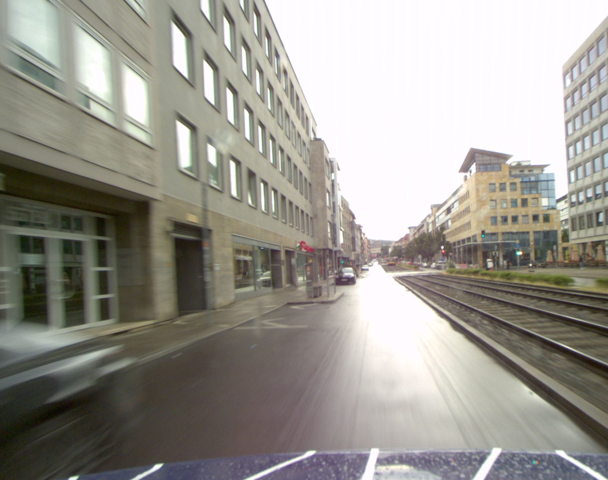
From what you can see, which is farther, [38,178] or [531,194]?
[531,194]

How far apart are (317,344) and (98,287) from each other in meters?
6.48

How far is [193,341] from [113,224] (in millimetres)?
4211

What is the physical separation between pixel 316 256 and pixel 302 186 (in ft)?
24.4

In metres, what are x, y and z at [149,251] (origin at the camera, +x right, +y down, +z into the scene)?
(-4.02, 0.36, 10.91)

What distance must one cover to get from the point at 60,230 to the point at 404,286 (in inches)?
755

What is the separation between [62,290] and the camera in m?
9.20

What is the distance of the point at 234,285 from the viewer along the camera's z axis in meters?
16.2

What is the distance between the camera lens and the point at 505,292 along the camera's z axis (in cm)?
1697

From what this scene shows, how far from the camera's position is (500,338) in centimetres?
686

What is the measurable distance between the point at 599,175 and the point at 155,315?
4889 cm

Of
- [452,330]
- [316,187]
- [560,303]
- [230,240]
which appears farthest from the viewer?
[316,187]

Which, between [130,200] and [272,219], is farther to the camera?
[272,219]

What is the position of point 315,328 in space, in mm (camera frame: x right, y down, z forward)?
(385, 2414, 9718)

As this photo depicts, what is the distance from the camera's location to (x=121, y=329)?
10.3 metres

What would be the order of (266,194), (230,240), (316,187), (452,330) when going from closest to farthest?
(452,330) → (230,240) → (266,194) → (316,187)

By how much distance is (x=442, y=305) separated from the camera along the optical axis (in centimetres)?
1280

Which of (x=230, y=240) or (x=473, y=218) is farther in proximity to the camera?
(x=473, y=218)

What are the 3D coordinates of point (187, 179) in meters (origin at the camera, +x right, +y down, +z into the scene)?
(-3.68, -1.96, 13.31)

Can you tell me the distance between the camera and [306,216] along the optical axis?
32.8 meters

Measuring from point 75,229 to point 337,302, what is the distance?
31.7ft

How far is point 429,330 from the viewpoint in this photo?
28.2 feet

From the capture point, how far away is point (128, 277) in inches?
422
